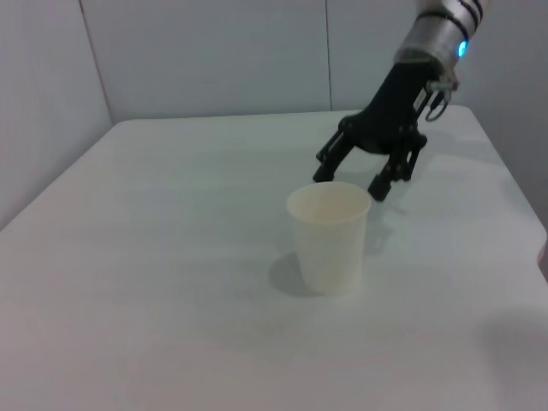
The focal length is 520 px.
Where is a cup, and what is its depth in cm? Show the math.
Location: (328, 211)
Edge pixels: (318, 292), (331, 182)
Apparent span = sqrt((331 - 318)^2 + (292 - 182)^2) = 111 px
Real span ≈ 9.7 cm
Distance = focal length * real span / apparent span = 520 * 9.7 / 111 = 45.4 cm
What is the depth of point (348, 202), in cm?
44.8
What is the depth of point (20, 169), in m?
0.68
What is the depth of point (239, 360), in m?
0.40
